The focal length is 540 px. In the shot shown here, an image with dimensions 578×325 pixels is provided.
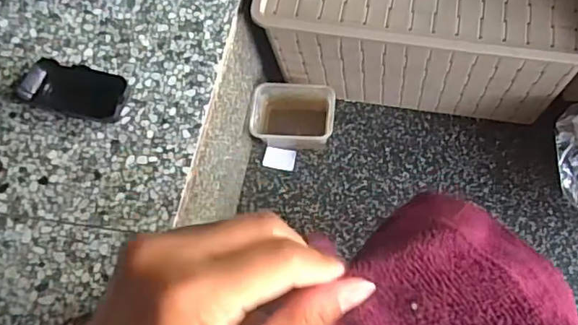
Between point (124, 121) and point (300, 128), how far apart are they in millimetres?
242

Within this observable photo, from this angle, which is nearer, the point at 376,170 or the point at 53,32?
the point at 53,32

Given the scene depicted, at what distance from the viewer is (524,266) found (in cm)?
23.8

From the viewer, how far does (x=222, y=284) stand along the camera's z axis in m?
0.20

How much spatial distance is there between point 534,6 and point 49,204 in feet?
1.82

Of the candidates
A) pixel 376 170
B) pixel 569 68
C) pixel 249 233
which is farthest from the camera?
pixel 376 170

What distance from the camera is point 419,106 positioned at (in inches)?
28.24

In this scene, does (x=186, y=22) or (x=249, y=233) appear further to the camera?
(x=186, y=22)

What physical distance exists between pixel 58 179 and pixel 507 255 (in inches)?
18.17

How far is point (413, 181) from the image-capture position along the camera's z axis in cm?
69.3

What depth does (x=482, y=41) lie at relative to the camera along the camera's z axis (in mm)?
566

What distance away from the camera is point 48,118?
59.3cm

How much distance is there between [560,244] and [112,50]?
57.7 centimetres

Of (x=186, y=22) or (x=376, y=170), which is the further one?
(x=376, y=170)

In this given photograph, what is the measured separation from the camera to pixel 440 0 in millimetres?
598

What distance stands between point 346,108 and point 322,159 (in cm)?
8.5

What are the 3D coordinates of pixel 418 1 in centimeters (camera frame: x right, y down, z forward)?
(15.2, -18.8, 60.2)

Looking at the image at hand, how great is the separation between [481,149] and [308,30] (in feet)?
0.93

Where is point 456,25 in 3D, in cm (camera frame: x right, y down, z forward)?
(18.9, -15.4, 58.0)

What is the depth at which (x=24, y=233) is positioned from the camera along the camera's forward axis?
54.7 centimetres

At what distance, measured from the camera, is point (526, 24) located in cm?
57.0

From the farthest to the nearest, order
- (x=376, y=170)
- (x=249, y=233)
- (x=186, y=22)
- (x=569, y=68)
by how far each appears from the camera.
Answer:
(x=376, y=170) → (x=186, y=22) → (x=569, y=68) → (x=249, y=233)

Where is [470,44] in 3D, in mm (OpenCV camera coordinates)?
(202, -131, 569)
